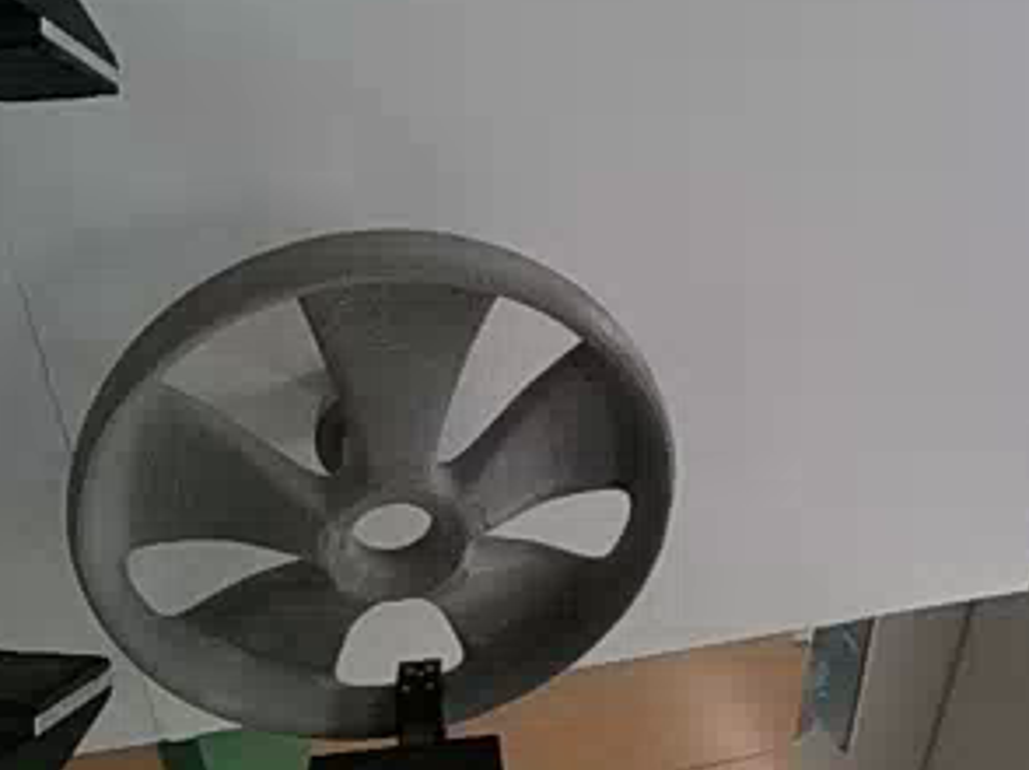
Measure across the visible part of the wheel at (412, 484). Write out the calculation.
Actual span ≈ 27.4 cm
Edge pixels: (71, 484), (670, 484)
Span in pixels = 670 - 71 = 599 px
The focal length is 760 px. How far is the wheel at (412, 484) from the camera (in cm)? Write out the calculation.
Distance from the camera = focal length · actual span / span in pixels = 760 · 27.4 / 599 = 34.8 cm
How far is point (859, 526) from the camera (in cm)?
64.2
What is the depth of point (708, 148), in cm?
47.8
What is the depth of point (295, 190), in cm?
44.4
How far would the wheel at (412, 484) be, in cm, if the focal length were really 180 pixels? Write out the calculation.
Distance from the camera = focal length · actual span / span in pixels = 180 · 27.4 / 599 = 8.2 cm
